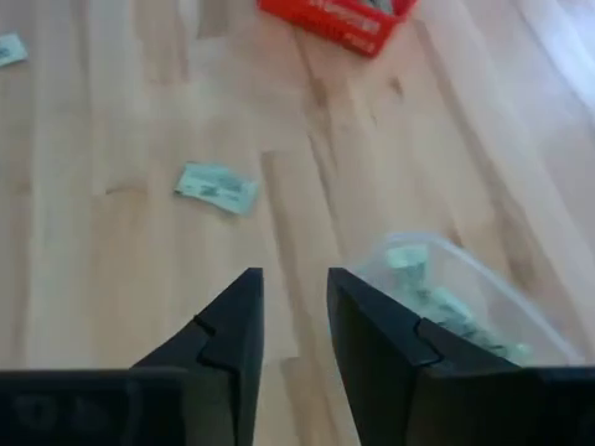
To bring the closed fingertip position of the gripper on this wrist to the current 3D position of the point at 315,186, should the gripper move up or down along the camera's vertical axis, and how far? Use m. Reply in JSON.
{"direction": "up", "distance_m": 0.046}

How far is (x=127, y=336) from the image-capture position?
260 millimetres

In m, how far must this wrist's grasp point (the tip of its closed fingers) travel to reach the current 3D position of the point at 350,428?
0.181

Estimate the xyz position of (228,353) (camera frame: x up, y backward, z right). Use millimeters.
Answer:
(-20, -62, -11)

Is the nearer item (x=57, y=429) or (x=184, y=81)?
(x=57, y=429)

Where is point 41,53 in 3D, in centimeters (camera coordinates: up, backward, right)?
(15.2, -34.2, -23.0)

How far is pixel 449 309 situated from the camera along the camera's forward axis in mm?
269

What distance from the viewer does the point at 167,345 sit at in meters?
0.064

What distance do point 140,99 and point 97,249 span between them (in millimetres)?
134

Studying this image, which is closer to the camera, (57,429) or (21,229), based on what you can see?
(57,429)

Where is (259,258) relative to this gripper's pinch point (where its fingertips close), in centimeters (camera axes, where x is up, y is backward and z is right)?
(-0.7, -17.7, -2.9)

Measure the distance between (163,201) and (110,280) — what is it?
0.068 m

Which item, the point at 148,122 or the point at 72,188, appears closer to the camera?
the point at 72,188

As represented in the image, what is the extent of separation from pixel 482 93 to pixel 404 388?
347 millimetres

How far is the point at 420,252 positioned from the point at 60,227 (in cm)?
25.3

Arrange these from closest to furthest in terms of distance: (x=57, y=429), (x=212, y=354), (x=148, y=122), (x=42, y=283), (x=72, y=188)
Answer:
(x=57, y=429) < (x=212, y=354) < (x=42, y=283) < (x=72, y=188) < (x=148, y=122)

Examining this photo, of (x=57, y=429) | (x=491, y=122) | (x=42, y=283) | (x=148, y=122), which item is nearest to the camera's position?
(x=57, y=429)

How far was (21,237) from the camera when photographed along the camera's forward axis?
0.918ft

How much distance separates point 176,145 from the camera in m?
0.316

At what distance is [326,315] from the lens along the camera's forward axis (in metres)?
0.275

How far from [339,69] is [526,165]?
169 millimetres

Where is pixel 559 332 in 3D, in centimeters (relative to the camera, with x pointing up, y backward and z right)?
(-7.3, -28.2, 17.4)

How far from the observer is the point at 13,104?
0.321 m

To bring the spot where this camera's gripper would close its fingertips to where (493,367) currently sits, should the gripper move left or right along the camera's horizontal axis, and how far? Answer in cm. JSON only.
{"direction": "right", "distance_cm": 2.7}

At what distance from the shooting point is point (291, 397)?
0.837 feet

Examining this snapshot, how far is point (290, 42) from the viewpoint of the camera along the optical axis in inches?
14.27
